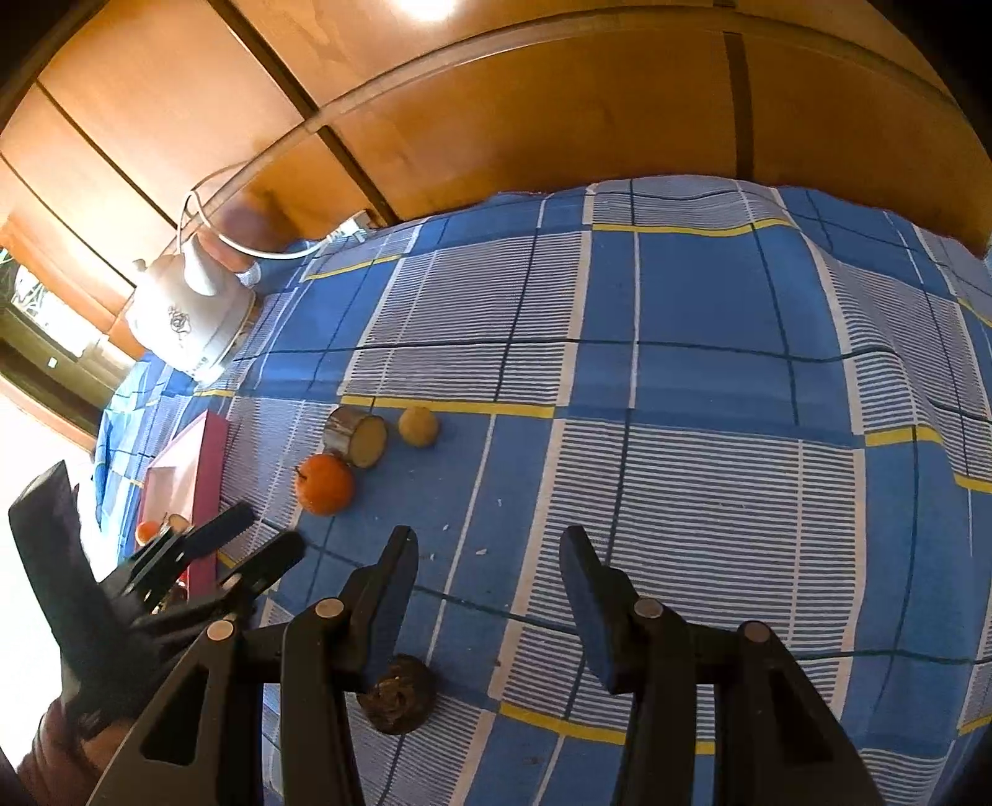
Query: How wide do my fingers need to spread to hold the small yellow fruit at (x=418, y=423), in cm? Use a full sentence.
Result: In reality, the small yellow fruit at (x=418, y=423) is 2.5 centimeters wide.
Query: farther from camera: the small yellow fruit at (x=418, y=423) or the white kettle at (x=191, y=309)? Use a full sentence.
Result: In terms of distance to the camera, between the small yellow fruit at (x=418, y=423) and the white kettle at (x=191, y=309) the larger belongs to the white kettle.
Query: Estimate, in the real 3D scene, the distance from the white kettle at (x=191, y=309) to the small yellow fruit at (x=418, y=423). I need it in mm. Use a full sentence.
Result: The straight-line distance between the white kettle at (x=191, y=309) and the small yellow fruit at (x=418, y=423) is 360 millimeters.
